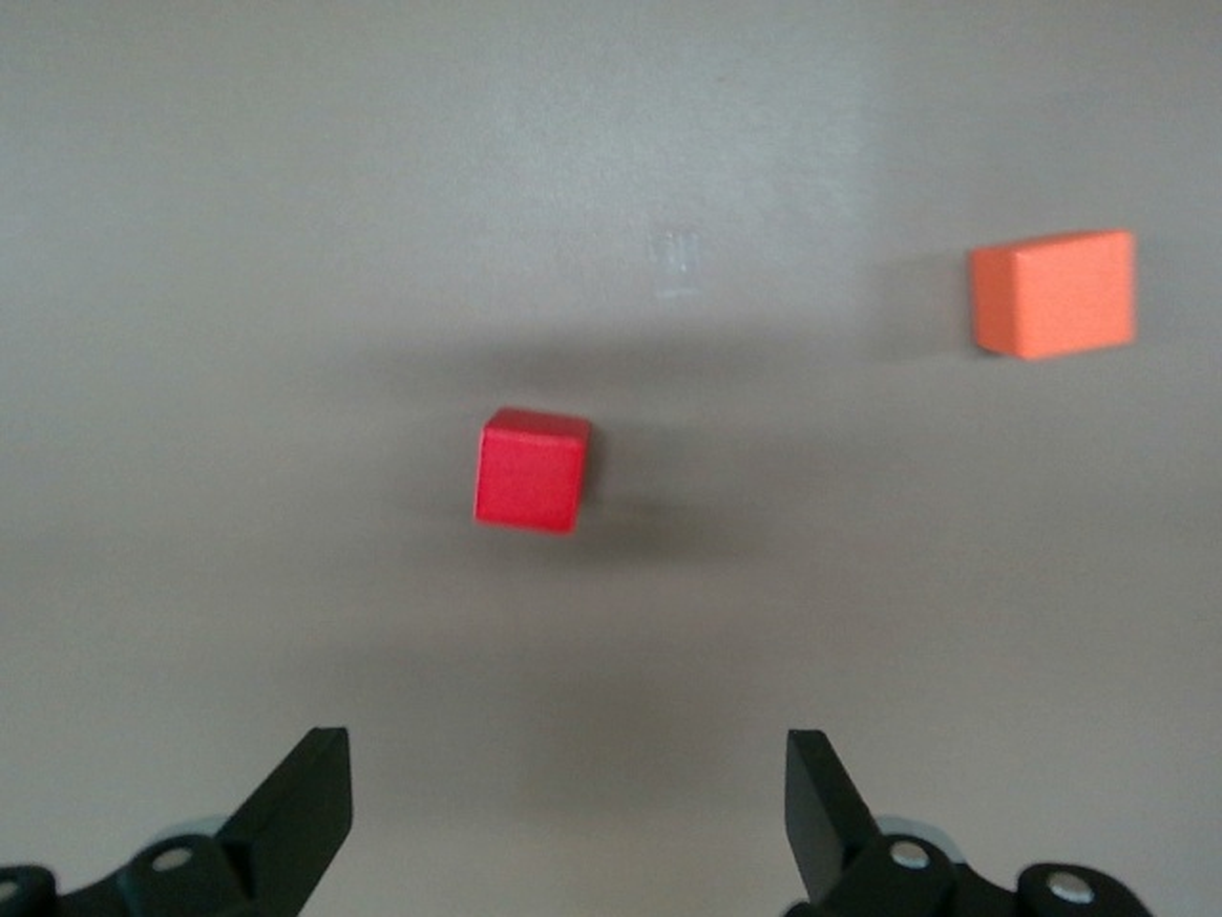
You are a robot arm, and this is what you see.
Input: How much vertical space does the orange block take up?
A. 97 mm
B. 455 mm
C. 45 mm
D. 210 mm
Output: C
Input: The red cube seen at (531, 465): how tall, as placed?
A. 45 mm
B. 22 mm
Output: A
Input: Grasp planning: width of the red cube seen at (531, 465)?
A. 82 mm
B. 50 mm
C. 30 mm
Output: B
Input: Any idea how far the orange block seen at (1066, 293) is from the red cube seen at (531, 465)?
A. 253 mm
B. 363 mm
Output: A
